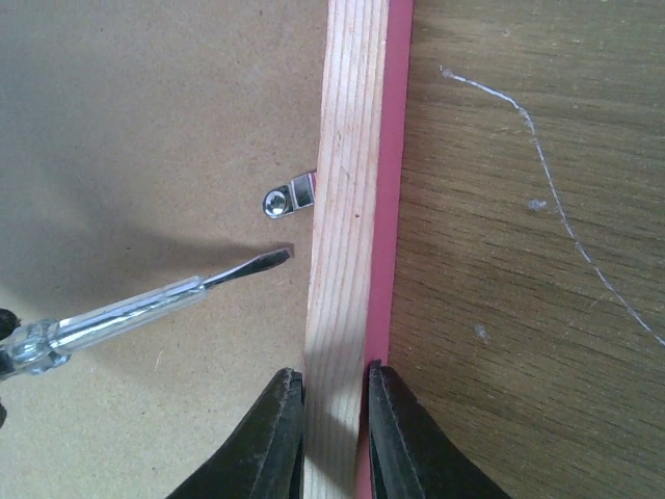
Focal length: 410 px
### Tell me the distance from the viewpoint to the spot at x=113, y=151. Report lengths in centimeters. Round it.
14cm

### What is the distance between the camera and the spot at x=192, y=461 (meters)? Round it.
0.12m

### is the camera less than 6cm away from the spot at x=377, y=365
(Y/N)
N

